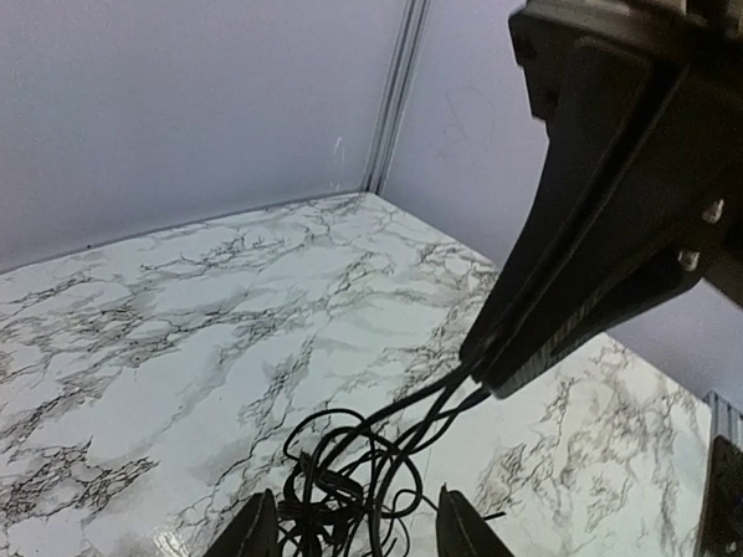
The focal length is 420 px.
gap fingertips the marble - 27.7 cm
